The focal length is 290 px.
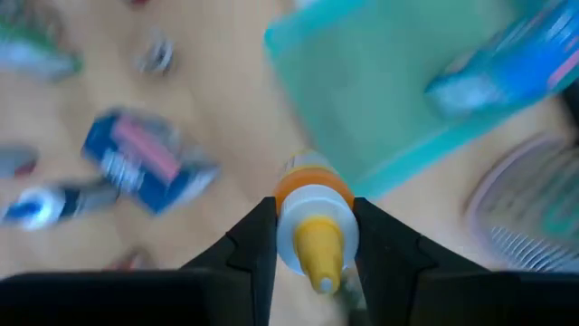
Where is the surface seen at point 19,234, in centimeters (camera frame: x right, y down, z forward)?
(-29.9, 8.1, 32.4)

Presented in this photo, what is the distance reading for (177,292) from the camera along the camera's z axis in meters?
0.03

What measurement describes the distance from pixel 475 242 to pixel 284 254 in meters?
0.35

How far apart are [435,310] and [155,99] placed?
0.34m

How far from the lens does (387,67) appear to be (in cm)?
33.7

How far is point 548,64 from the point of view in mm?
214

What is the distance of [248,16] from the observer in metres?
0.33

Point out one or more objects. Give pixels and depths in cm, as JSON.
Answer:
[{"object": "small orange bottle", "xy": [311, 185], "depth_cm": 9.9}]

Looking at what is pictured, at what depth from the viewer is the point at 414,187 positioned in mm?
343

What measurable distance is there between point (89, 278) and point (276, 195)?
0.08 m

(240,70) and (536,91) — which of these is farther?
(240,70)

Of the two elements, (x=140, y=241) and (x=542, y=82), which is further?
(x=140, y=241)

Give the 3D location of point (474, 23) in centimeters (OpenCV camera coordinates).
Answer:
(21.6, -15.9, 33.8)

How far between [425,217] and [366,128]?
127 millimetres

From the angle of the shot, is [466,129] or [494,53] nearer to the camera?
[494,53]

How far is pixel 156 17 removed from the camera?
32.5cm

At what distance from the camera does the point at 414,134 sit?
34.0 cm

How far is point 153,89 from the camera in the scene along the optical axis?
12.86 inches
